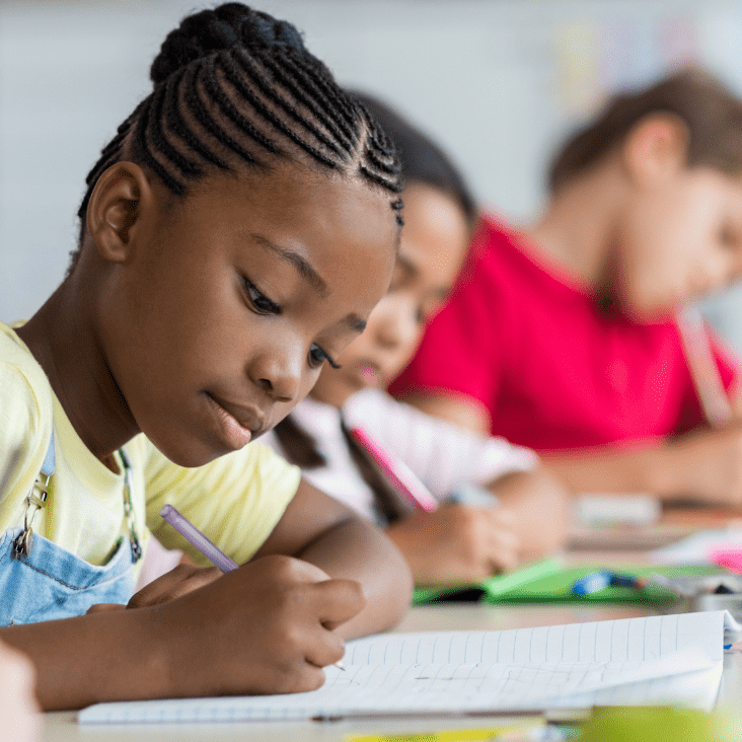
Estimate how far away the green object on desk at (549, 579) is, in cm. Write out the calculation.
Edges: (413, 603), (723, 571)
Actual size across the line of sight ~ 20.4 cm
Size in pixels = sqrt((723 - 413)**2 + (603 - 571)**2) = 312 px
Focal length ~ 2830 px
Depth = focal length * actual size / size in pixels = 2830 * 20.4 / 312 = 185.0 cm
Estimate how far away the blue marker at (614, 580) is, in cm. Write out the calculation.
Edges: (571, 589), (646, 580)
Actual size across the line of sight ~ 4.9 cm
Size in pixels = sqrt((646 - 571)**2 + (589 - 580)**2) = 76 px
Depth = focal length * actual size / size in pixels = 2830 * 4.9 / 76 = 182.5 cm
